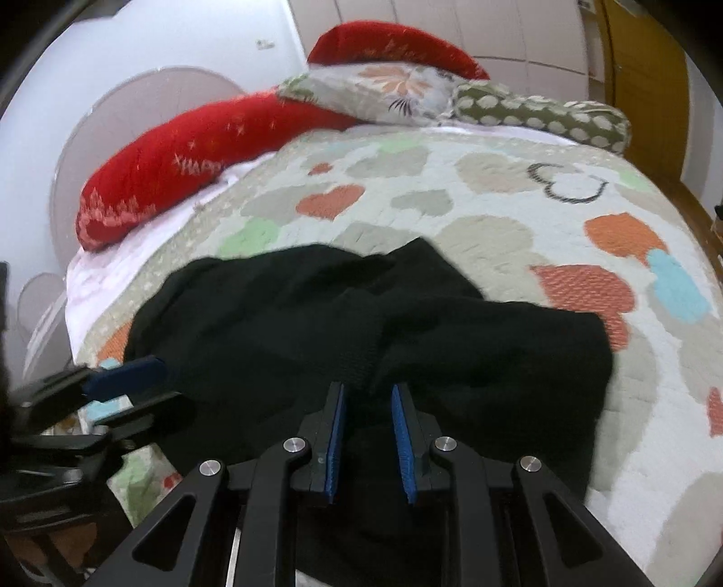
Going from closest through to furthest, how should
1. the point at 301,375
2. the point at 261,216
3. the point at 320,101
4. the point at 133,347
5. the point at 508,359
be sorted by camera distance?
1. the point at 508,359
2. the point at 301,375
3. the point at 133,347
4. the point at 261,216
5. the point at 320,101

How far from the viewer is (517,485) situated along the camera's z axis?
0.06 metres

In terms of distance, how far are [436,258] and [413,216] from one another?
0.10 m

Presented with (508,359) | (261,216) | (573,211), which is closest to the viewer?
(508,359)

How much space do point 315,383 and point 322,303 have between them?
0.06 metres

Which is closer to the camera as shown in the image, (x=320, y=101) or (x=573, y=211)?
(x=573, y=211)

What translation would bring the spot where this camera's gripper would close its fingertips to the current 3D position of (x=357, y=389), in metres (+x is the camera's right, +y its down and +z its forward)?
(-0.004, -0.003, 0.004)

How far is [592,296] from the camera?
157 mm

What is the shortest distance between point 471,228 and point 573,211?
0.431 ft

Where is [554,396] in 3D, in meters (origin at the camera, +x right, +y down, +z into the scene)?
(0.087, 0.034, 0.102)

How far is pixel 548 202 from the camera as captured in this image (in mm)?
239

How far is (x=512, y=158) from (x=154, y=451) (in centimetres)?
52.9

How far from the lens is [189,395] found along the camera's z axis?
0.16 m

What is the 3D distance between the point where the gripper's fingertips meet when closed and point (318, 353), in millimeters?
41

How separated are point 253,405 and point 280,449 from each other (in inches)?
3.26

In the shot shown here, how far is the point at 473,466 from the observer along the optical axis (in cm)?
6.5

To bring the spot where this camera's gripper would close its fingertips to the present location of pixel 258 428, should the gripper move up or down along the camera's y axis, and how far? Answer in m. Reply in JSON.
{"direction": "down", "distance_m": 0.023}

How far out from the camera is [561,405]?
0.10m

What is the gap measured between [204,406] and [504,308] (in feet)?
0.63

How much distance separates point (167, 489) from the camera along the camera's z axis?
0.13m

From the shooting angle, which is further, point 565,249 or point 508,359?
point 565,249

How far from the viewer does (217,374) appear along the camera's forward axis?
0.17 meters

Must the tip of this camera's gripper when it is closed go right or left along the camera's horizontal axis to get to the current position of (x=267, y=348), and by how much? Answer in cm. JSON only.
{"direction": "left", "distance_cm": 6.1}

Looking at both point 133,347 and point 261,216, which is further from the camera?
point 261,216

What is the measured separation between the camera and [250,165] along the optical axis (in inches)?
21.45

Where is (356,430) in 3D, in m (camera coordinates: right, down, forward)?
(-0.003, 0.051, 0.122)

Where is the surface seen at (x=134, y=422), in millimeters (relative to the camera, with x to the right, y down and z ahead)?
(-97, 43, 83)
